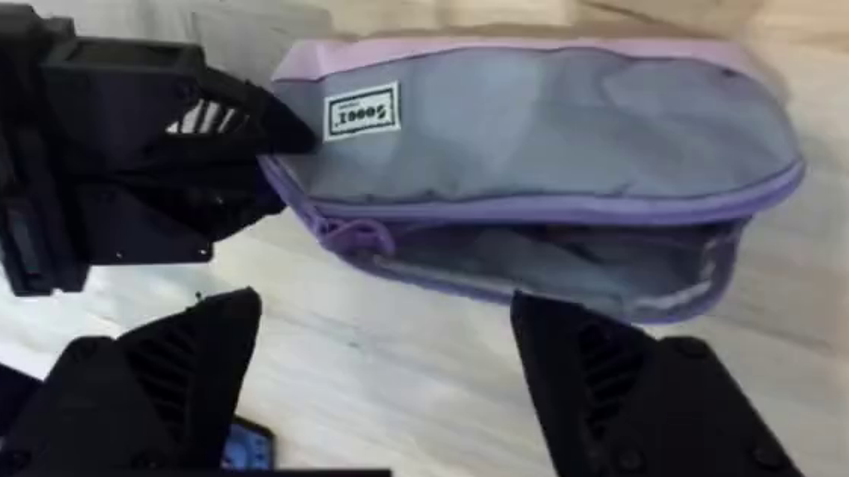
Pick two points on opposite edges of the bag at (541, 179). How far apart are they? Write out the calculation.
Actual span ≈ 19.5 cm
Edges: (268, 178), (798, 181)
Span in the image = sqrt((798 - 268)^2 + (181 - 178)^2) = 530 px
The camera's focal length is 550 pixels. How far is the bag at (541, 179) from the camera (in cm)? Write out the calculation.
Depth = focal length * actual span / span in the image = 550 * 19.5 / 530 = 20.2 cm
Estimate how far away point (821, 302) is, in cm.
27.1
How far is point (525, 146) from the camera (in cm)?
20.2
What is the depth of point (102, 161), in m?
0.214
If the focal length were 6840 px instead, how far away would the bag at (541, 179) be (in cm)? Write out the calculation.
Depth = focal length * actual span / span in the image = 6840 * 19.5 / 530 = 251.7 cm
